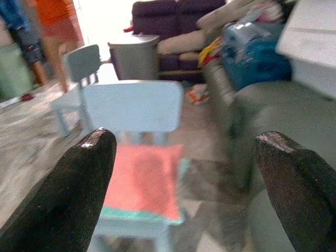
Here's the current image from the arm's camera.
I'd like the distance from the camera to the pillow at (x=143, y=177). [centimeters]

64.7 centimeters

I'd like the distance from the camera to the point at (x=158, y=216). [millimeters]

644 millimeters

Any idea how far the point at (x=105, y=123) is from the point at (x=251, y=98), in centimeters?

56.9 centimeters

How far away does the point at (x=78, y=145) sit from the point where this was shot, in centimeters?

7.8 centimeters

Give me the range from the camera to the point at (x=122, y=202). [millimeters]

625 millimeters

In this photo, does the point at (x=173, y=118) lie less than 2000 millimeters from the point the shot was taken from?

Yes

